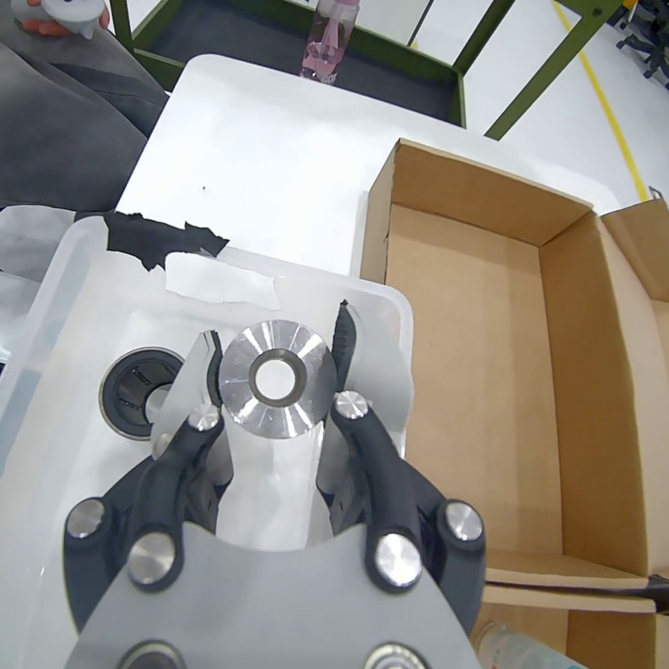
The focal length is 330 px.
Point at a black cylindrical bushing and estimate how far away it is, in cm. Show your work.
Location: (137, 393)
Opposite edges: (116, 430), (154, 347)
Size in the image = sqrt((154 - 116)^2 + (430 - 347)^2) = 91 px
Physical size: about 4.9 cm
Depth = focal length * physical size / size in the image = 330 * 4.9 / 91 = 17.8 cm
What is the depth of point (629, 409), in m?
0.236
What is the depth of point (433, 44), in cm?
161.1
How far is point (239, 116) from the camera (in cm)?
35.5
